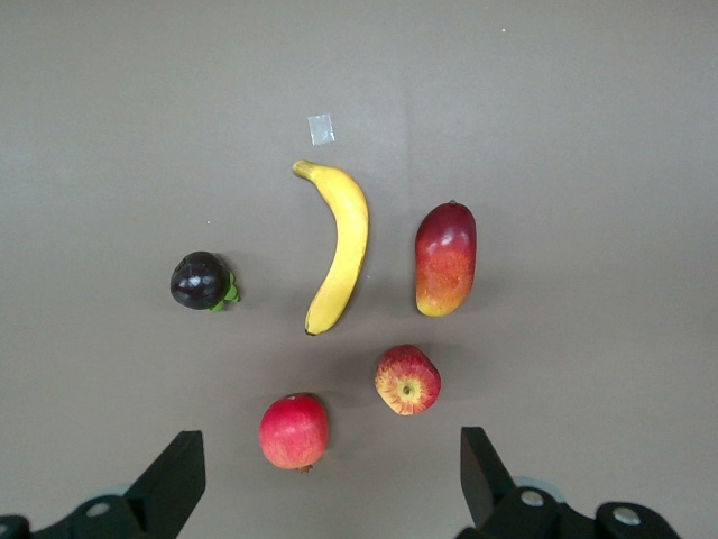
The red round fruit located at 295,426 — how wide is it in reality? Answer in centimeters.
7.5 centimeters
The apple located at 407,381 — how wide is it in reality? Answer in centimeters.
6.3 centimeters
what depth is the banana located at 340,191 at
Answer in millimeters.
449 millimeters
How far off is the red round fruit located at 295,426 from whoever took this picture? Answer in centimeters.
46.4 centimeters
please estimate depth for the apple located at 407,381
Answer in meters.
0.451 meters
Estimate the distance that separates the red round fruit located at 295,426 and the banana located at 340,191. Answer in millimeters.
253 millimeters
